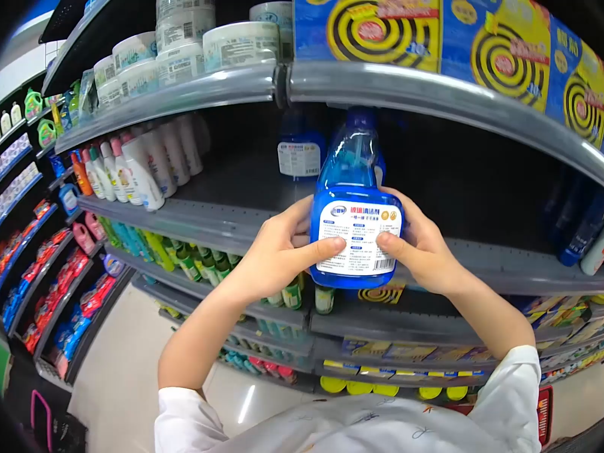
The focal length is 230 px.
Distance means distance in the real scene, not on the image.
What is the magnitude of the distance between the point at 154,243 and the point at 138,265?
43.9cm

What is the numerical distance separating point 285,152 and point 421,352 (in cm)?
62.2

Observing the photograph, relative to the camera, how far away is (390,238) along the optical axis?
20.6 cm

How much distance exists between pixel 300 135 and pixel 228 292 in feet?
1.101

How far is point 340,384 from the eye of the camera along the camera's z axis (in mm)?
934

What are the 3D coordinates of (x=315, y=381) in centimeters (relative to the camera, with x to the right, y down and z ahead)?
(6.1, 79.1, 98.8)

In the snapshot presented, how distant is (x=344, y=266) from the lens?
21.9 centimetres

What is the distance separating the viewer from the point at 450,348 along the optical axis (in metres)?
0.474

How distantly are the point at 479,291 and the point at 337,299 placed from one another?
35.5 cm

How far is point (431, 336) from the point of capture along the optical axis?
45.2 cm

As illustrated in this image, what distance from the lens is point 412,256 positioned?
0.654 ft

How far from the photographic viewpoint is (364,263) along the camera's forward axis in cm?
21.8

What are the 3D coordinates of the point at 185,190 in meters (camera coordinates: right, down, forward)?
(-0.272, -0.084, 0.487)

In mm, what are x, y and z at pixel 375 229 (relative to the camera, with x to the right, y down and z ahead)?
(69, 3, 211)

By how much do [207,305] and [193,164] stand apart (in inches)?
16.01

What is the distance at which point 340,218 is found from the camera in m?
0.212

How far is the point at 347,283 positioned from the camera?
0.234m
